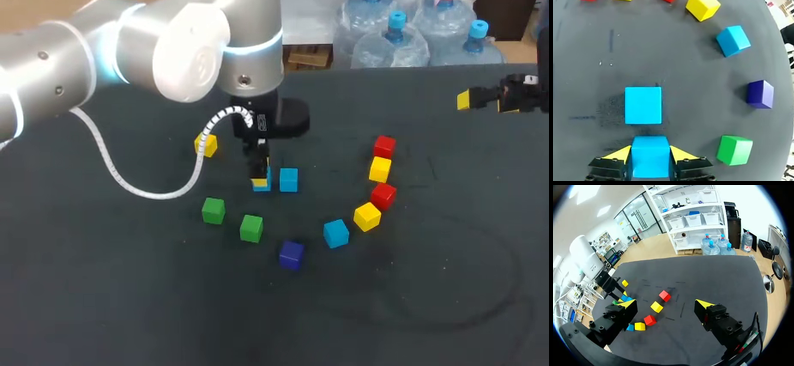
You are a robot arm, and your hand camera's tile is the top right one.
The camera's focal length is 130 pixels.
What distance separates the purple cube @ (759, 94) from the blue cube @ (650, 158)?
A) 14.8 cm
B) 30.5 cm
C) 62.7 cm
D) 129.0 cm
A) 14.8 cm
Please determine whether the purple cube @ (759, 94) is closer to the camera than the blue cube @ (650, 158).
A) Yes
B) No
B) No
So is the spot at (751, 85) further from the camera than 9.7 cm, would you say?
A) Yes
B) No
A) Yes
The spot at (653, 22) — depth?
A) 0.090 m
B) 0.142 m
B) 0.142 m
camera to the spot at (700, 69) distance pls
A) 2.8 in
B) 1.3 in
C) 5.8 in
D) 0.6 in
C) 5.8 in
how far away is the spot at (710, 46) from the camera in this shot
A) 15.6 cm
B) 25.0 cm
A) 15.6 cm
